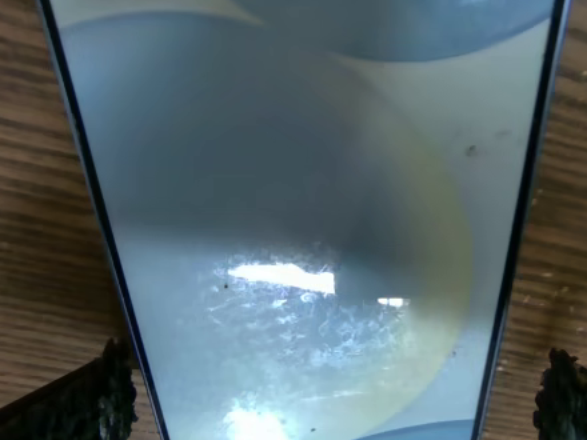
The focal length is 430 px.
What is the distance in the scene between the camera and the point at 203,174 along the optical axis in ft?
0.265

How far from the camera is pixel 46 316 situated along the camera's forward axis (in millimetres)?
100

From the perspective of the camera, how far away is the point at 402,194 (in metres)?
0.080

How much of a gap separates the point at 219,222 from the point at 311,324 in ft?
0.096

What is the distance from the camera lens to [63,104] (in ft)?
0.260

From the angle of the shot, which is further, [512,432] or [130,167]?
[512,432]

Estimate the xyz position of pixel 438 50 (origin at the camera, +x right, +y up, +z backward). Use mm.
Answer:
(24, 28, -69)

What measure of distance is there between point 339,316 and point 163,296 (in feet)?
0.120

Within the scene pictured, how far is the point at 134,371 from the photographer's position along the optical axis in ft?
0.346

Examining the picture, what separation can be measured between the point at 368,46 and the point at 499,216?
4.1 centimetres

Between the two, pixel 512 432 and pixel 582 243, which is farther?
pixel 512 432

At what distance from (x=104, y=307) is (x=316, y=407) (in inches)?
2.08

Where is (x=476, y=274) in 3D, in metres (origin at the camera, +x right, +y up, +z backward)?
(0.038, -0.011, -0.086)

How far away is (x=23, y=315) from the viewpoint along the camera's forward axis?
0.100 metres

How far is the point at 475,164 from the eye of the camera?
0.077 m

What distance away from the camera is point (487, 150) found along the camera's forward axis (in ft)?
0.247

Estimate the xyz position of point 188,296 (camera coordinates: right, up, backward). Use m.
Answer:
(-0.021, -0.016, -0.092)

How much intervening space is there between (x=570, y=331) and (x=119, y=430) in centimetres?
10.2

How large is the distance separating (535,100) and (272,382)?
0.080 m

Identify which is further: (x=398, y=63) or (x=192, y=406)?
(x=192, y=406)

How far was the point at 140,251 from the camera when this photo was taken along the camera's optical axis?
0.089m
